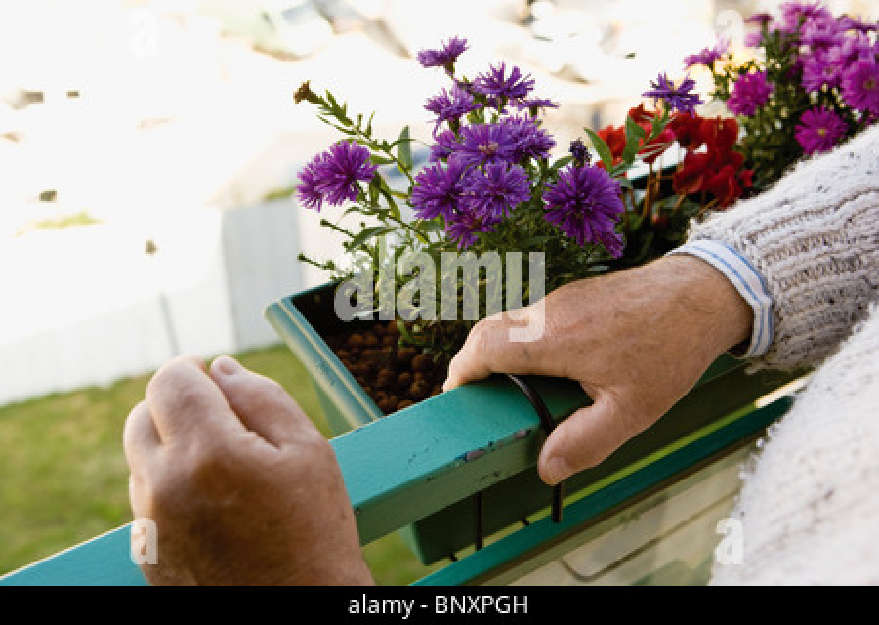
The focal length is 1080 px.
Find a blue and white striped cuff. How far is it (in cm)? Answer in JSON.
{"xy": [741, 284], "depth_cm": 65.3}
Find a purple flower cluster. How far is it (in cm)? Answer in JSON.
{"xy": [508, 159], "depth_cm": 64.5}
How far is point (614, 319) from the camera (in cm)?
61.9
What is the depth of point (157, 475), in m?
0.520
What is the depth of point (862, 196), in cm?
68.0
